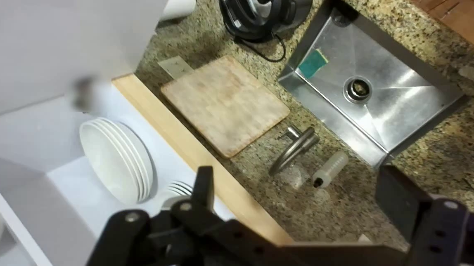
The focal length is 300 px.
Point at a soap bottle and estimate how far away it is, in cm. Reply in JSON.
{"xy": [331, 168], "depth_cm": 108.8}
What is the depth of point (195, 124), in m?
1.058
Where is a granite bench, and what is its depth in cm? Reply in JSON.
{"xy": [449, 140], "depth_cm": 90.6}
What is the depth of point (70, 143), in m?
0.796
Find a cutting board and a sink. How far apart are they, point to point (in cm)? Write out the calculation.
Cutting board: at (224, 105), depth ≈ 114.1 cm
Sink: at (387, 111), depth ≈ 114.3 cm
Offset in the image plane ≈ 61.7 cm
Depth offset = 114.3 - 114.1 = 0.2 cm
Distance = sqrt(offset in the image plane^2 + depth offset^2) = sqrt(61.7^2 + 0.2^2) = 61.7 cm
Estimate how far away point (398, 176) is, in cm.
14.2
